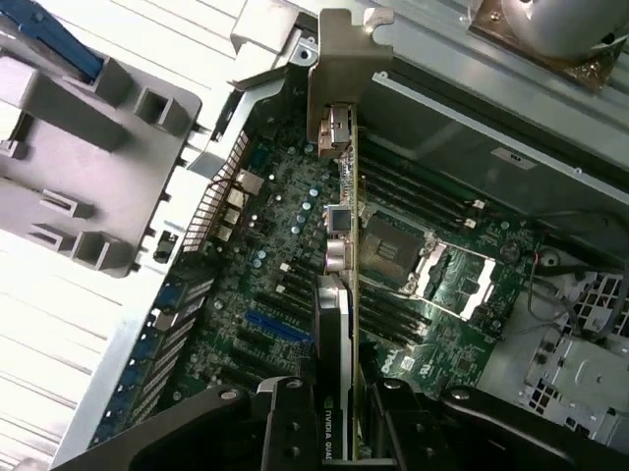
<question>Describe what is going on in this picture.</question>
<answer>A black gripper is holding a graphics card upright above an open computer case. Inside the case is a green circuit board with slots, connectors and small components. A grey panel lies on a white ridged surface to the left, and part of a rounded metallic object shows at the top right.</answer>
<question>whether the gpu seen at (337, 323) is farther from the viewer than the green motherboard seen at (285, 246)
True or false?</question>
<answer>False</answer>
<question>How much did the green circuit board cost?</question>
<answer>The photo doesn't show what the board cost, so I can't tell.</answer>
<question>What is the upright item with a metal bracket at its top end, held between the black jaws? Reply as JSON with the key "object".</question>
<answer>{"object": "graphics card"}</answer>
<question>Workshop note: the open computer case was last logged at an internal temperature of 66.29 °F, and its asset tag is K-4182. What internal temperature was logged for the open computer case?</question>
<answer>The logged internal temperature was 66.29 °F.</answer>
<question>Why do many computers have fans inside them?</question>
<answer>Fans move air through the computer to carry heat away from its parts.</answer>
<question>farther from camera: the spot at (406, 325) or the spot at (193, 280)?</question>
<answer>The spot at (406, 325)</answer>
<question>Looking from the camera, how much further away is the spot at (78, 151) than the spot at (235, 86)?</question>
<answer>6 in</answer>
